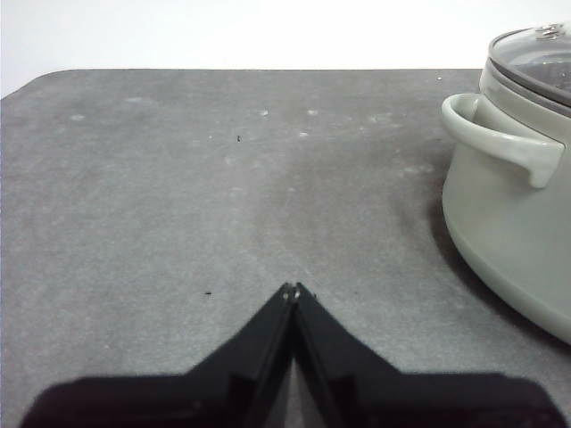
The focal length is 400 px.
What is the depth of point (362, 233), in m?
0.332
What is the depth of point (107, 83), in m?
0.637
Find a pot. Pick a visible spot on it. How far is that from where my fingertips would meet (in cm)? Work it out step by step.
Where the fingertips would meet: pixel (291, 296), depth ~ 13.3 cm
Pot: pixel (512, 178), depth ~ 21.8 cm
Ahead = object depth - fingertip depth = 21.8 - 13.3 = 8.5 cm
Right of the fingertips ~ 11.8 cm
Down from the fingertips ~ -4.6 cm
Total distance = sqrt(ahead**2 + right**2 + down**2) = sqrt(8.5**2 + 11.8**2 + (-4.6)**2) = 15.3 cm
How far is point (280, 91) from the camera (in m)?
0.614
